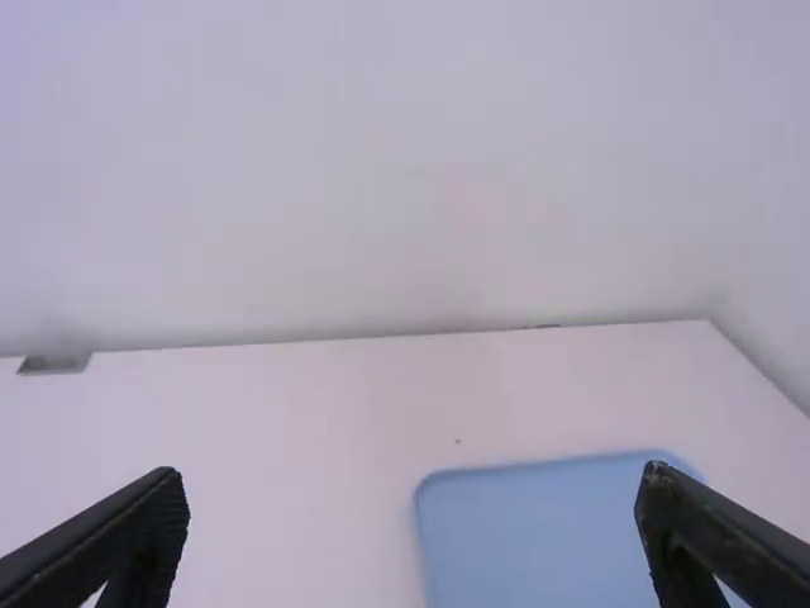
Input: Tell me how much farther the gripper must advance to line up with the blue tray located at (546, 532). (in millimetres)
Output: 219
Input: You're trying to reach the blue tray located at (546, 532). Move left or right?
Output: right
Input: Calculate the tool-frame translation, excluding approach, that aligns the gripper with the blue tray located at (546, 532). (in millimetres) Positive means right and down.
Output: [114, 273]
